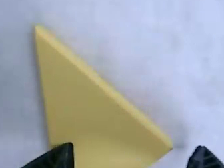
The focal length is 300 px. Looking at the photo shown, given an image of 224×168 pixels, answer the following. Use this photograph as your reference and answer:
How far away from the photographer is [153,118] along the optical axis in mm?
113

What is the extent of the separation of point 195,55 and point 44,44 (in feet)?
0.163

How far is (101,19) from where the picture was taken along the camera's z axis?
0.319 ft

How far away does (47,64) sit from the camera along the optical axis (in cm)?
10.1

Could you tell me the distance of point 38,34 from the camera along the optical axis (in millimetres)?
96

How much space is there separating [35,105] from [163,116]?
0.157 ft

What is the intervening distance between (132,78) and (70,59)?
0.075 feet

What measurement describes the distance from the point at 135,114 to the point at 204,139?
30 millimetres

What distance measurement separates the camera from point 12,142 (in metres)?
0.117

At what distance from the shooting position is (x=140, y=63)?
0.104 m

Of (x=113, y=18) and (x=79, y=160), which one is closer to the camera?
(x=113, y=18)

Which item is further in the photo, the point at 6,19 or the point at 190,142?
the point at 190,142

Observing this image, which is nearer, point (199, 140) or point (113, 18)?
point (113, 18)

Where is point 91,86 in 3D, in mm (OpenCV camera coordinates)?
(-7, 1, 104)

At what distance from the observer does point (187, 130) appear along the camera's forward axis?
0.115 metres

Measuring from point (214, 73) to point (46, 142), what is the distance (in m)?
0.067

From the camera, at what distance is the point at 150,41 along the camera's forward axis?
0.329 feet

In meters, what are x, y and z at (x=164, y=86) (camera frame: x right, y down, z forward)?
(0.019, 0.001, 0.107)

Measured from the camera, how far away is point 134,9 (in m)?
0.096

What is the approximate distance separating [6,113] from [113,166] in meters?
0.047

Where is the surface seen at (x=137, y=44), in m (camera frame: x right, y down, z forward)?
(0.008, -0.013, 0.101)
